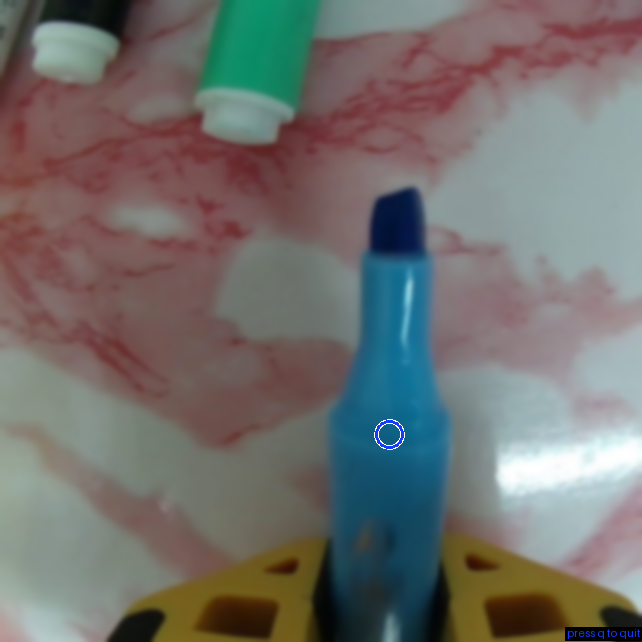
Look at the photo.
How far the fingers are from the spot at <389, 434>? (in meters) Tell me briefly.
0.043 metres away.
